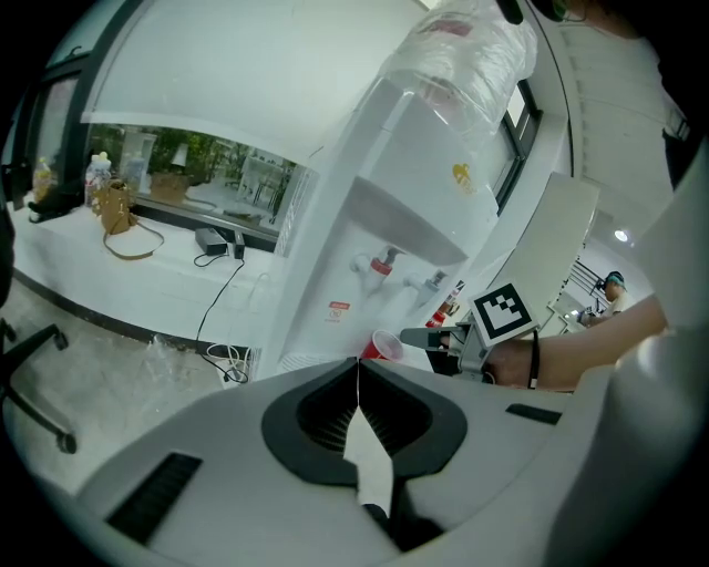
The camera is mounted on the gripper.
Query: How far is the taps at pixel (382, 265) from me, looking through this camera? Reply in plain English.
Result: The depth is 181 mm.
Query: is the spot at pixel (273, 136) nearer to camera compared to the spot at pixel (501, 359)
Result: No.
Query: The taps at pixel (382, 265) and the spot at pixel (207, 307): distance? Reply in plain English.
Result: Best guess: 560 mm.
Query: Tell me: the spot at pixel (506, 276) or the spot at pixel (411, 162), which is nearer the camera? Reply in plain English.
Result: It's the spot at pixel (411, 162).
